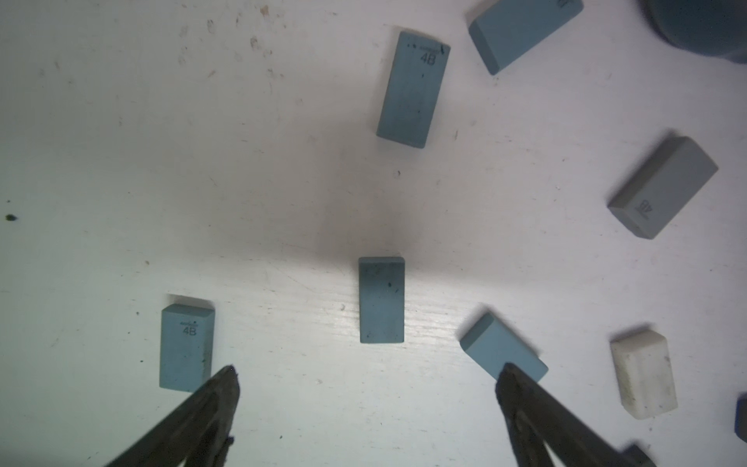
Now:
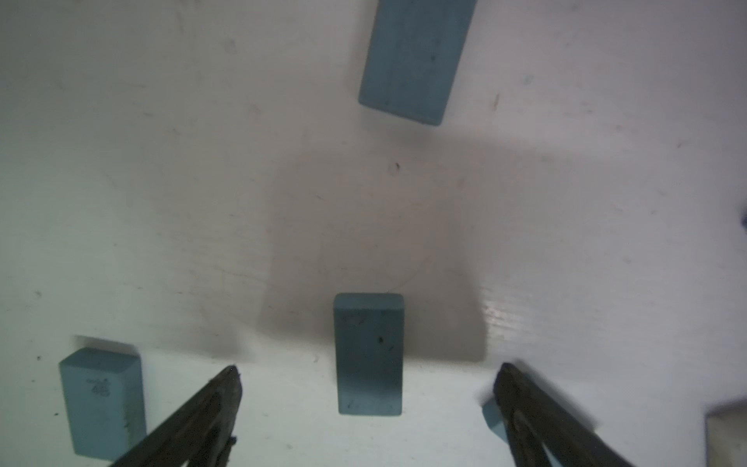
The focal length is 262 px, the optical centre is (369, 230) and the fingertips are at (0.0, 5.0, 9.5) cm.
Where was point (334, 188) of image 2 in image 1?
[359, 186]
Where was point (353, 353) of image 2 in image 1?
[371, 295]
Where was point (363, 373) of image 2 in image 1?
[377, 309]
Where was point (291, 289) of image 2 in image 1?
[329, 254]
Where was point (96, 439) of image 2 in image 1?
[179, 372]
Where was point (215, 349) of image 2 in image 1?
[271, 302]
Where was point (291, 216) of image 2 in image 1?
[331, 205]
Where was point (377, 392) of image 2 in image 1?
[387, 323]
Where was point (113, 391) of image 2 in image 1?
[199, 331]
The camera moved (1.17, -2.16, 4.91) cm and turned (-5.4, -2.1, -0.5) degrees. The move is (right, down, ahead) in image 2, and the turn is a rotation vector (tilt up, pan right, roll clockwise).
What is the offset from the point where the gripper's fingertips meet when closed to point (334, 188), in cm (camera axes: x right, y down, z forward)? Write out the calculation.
In image 1: (359, 186)
Lens distortion: small
Corrected for the turn = (359, 186) rotated by (5.4, 2.1, 0.5) degrees = (369, 160)
Parallax in x = 369 − 334 = 35 px
Pixels from centre = 369 − 369 = 0 px
Depth = (focal length × move right − pixels from centre × move ahead) ÷ parallax = (262 × 1.17 − 0 × 4.91) ÷ 35 = (306.54 − 0) ÷ 35 = 306.54 ÷ 35 = 8.8 cm
Right of the camera = (x − centre x) × depth ÷ focal length = (334 − 369) × 8.8 ÷ 262 = -1.2 cm
Down from the camera = (y − centre y) × depth ÷ focal length = (188 − 230) × 8.8 ÷ 262 = -1.4 cm
Offset = (right, down, depth) − fingertips = (-1.2, -1.4, 8.8) − (0.0, 5.0, 9.5) = (-1.2, -6.4, -0.7) cm
Between the fingers? no
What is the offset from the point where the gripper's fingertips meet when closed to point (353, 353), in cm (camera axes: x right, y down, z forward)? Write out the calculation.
In image 1: (371, 295)
Lens distortion: small
Corrected for the turn = (371, 295) rotated by (5.4, 2.1, 0.5) degrees = (380, 269)
Parallax in y = 269 − 353 = -84 px
Pixels from centre = 269 − 230 = 39 px
Depth = (focal length × move down − pixels from centre × move ahead) ÷ parallax = (262 × (-2.16) − 39 × 4.91) ÷ (-84) = (-565.92 − 191.49) ÷ (-84) = -757.41 ÷ (-84) = 9.0 cm
Right of the camera ≈ -0.6 cm
Down from the camera ≈ 4.0 cm
Offset = (right, down, depth) − fingertips = (-0.6, 4.0, 9.0) − (0.0, 5.0, 9.5) = (-0.6, -1.0, -0.5) cm
Between the fingers? maybe
